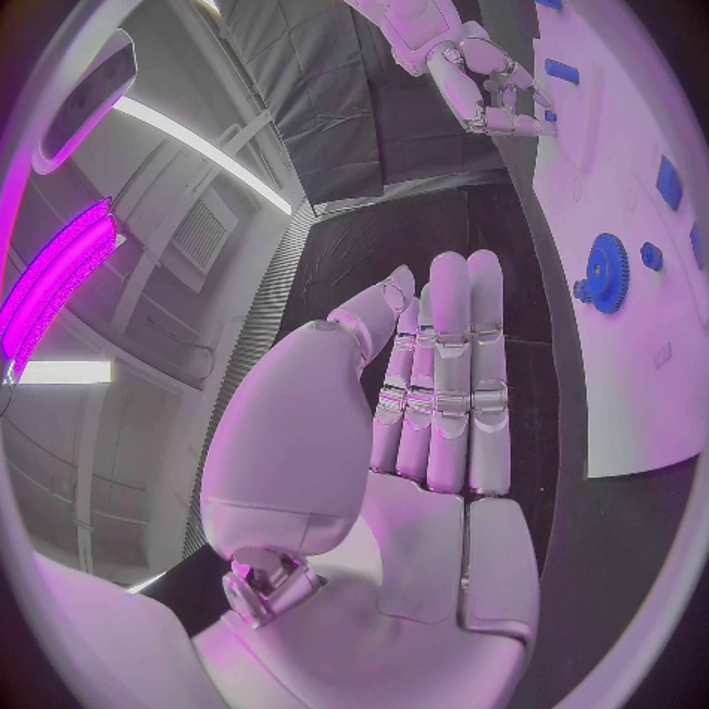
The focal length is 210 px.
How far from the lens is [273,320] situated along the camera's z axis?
127.1cm

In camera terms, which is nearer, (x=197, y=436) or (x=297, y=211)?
(x=197, y=436)

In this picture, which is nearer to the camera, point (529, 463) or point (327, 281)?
point (529, 463)

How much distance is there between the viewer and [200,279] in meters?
1.591

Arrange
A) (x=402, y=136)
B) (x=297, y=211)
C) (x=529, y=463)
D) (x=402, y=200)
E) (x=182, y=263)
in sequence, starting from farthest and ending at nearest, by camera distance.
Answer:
(x=297, y=211)
(x=182, y=263)
(x=402, y=200)
(x=402, y=136)
(x=529, y=463)

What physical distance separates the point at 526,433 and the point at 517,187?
567 mm

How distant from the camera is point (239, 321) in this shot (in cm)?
148.9

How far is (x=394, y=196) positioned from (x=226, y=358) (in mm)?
1544

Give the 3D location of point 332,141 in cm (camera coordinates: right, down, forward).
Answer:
(-14.3, -105.6, 99.3)

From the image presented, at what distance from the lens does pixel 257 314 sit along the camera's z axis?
4.616 feet

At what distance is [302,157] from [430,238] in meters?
0.970

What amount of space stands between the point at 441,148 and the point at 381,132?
1.159 feet

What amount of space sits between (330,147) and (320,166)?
0.494 feet

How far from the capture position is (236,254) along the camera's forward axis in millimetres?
1854

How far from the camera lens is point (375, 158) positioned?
41.42 inches

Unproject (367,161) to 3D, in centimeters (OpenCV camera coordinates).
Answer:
(8.2, -98.5, 107.9)

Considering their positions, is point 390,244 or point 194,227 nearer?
point 390,244

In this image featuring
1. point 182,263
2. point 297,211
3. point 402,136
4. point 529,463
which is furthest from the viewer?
point 297,211

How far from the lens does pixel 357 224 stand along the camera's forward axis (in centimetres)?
123.5

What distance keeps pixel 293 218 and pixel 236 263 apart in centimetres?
69.1

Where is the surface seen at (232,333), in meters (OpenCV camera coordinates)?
(-0.992, -0.136, 1.475)

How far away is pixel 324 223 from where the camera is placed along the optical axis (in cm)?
144.4

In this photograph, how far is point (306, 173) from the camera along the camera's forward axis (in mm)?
1216
